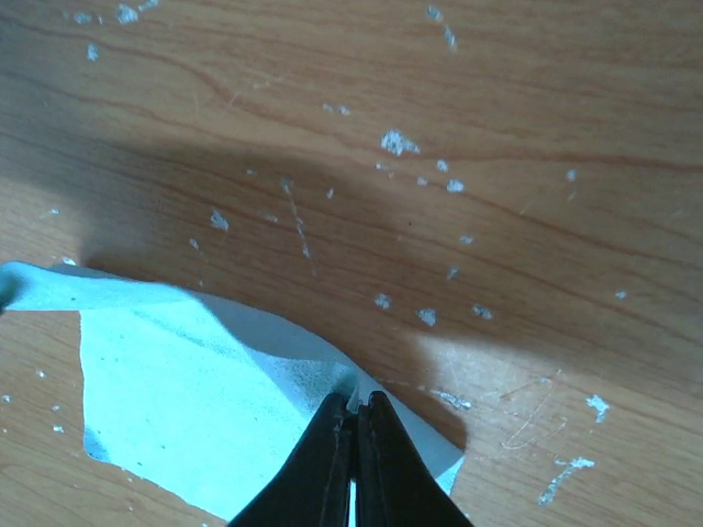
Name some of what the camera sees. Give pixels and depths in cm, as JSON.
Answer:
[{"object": "cloth", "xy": [198, 384], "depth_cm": 14.5}]

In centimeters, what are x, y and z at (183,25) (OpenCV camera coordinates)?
(-4.3, -6.1, 10.9)

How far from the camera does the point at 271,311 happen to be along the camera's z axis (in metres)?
0.127

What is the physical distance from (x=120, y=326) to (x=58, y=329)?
0.115 ft

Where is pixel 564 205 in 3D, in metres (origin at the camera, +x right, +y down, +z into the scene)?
(0.046, -0.012, 0.092)

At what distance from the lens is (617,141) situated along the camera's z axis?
0.280 feet

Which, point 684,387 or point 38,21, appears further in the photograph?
point 38,21

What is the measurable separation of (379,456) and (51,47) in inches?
5.69

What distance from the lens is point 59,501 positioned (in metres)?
0.201

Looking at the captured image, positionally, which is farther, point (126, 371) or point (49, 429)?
point (49, 429)

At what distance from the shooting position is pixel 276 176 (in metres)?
0.113

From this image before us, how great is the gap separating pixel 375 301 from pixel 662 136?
7.2 cm

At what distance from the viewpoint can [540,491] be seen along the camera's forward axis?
115mm

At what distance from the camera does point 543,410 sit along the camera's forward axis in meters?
0.108

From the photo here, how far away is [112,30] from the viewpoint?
11.7 centimetres

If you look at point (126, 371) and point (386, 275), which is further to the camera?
point (126, 371)

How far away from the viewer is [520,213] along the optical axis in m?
0.096

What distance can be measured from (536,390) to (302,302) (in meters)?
0.065
